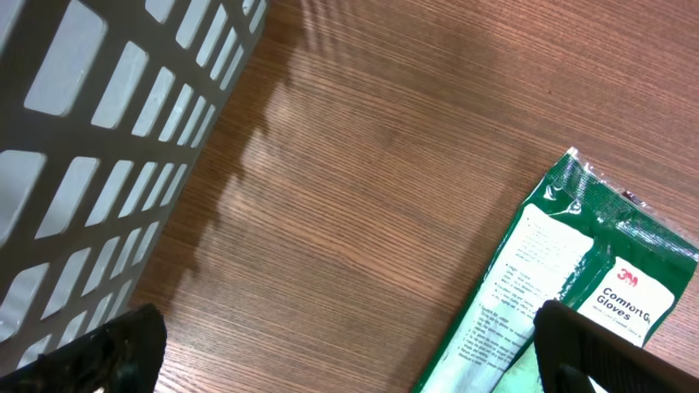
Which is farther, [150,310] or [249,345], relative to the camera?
[249,345]

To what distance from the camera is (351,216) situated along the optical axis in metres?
0.25

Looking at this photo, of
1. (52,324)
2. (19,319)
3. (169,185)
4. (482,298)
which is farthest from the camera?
(482,298)

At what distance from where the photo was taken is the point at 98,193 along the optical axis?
138mm

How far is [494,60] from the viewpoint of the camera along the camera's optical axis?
254mm

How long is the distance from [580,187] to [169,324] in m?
0.31

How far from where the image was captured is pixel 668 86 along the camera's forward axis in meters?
0.26

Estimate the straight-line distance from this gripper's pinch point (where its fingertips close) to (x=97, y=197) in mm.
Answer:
114

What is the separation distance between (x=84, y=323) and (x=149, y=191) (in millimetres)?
77

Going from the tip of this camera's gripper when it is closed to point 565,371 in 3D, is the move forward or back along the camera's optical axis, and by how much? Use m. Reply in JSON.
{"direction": "back", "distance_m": 0.017}

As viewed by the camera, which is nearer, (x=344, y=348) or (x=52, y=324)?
(x=52, y=324)

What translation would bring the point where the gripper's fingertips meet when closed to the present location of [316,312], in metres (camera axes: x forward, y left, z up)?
(0.158, 0.024, -0.049)

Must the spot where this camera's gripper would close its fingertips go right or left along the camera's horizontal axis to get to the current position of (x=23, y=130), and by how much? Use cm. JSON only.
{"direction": "left", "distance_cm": 8.2}

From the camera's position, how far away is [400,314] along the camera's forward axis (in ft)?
0.84

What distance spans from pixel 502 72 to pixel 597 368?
0.23 meters

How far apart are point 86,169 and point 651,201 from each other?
0.34 m

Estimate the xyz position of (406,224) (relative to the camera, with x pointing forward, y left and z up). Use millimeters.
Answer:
(254, -39, -19)

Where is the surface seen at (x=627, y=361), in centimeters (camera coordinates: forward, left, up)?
(6.5, -5.1, -3.0)

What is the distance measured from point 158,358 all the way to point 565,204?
255 mm

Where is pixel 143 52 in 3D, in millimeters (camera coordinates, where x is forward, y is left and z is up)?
(123, 73, 51)

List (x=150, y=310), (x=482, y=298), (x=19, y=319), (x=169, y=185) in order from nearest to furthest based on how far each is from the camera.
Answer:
(x=150, y=310) → (x=19, y=319) → (x=169, y=185) → (x=482, y=298)

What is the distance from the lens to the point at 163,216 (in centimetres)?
23.5

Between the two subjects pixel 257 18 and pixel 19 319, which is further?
pixel 257 18

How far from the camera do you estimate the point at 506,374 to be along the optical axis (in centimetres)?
24.8

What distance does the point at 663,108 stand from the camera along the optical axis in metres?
0.26

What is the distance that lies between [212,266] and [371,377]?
0.456ft

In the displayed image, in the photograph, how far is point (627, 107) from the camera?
25.8 cm
